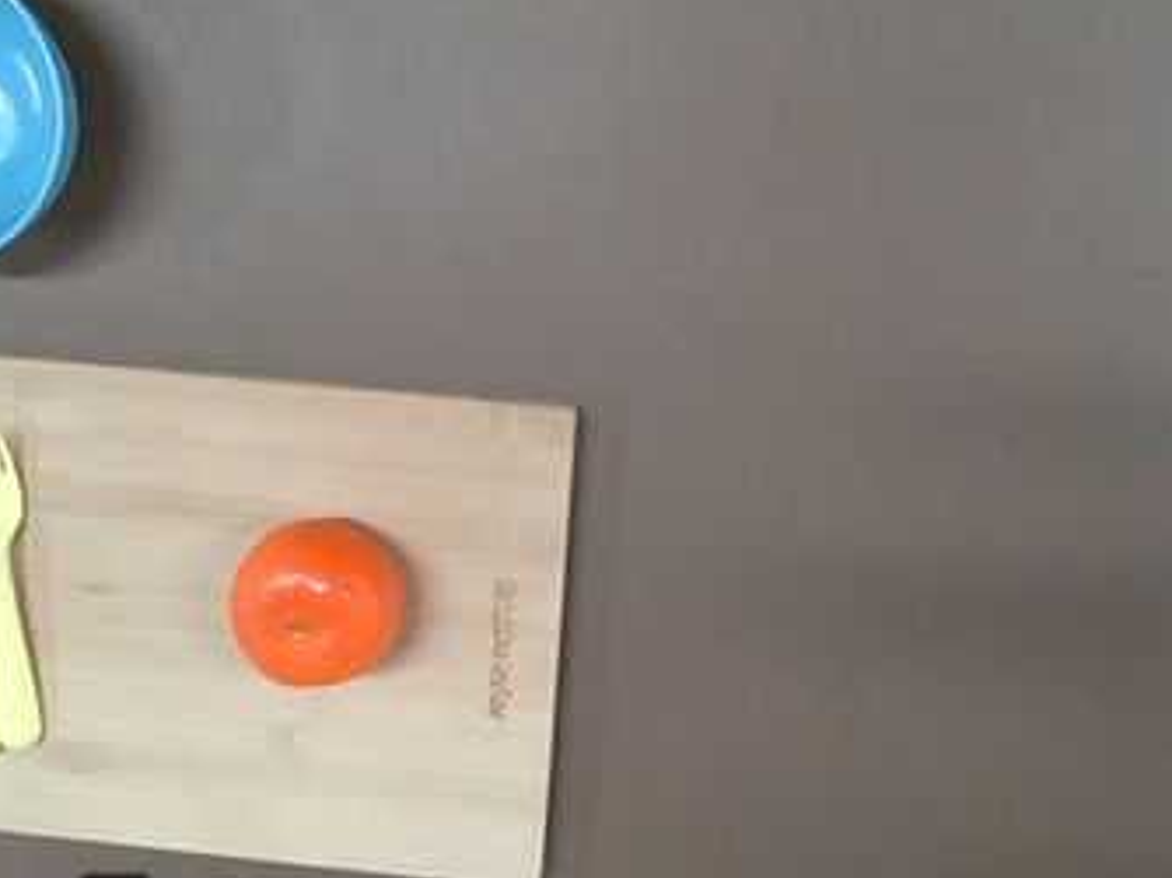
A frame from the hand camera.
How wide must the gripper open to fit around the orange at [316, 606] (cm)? 7.5
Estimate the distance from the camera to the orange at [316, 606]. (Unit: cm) 58.3
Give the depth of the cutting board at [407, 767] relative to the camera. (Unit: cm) 65.6
